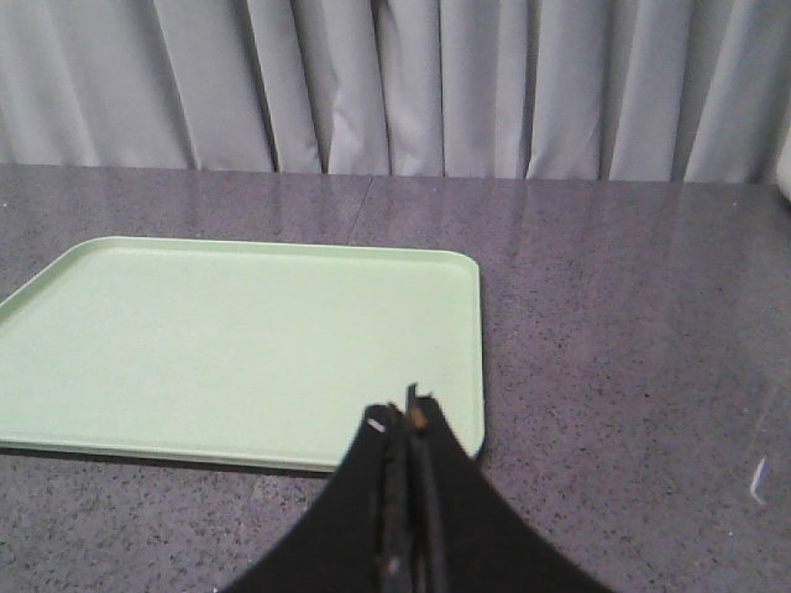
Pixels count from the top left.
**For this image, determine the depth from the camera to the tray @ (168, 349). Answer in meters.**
0.437 m

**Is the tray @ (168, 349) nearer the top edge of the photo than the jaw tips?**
yes

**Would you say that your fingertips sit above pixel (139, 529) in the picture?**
yes

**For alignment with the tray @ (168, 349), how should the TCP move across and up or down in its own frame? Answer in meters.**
0.165 m to the left, 0.127 m down

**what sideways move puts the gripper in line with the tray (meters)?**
0.165 m to the left

